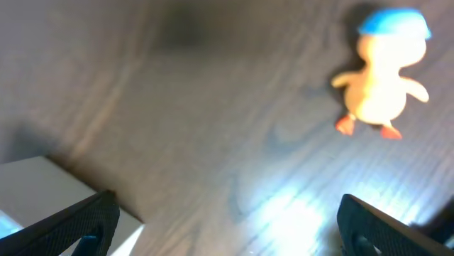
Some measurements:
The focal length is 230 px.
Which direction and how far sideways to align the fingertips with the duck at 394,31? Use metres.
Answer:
Right 0.146 m.
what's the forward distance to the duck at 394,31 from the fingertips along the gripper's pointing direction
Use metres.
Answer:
Approx. 0.143 m.
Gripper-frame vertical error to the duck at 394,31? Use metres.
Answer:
Up 0.064 m.
